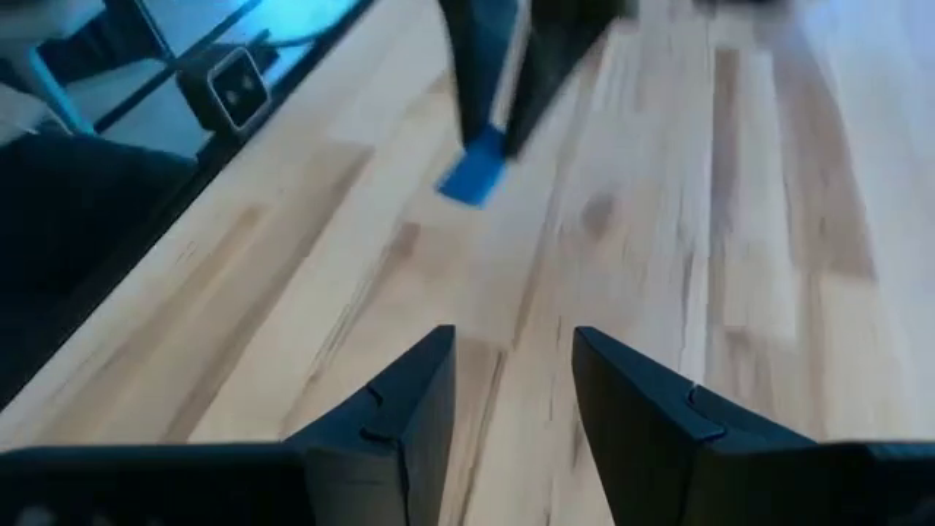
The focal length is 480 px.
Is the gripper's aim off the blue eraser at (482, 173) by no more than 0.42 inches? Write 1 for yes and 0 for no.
0
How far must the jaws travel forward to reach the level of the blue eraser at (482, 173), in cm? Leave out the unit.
11.1
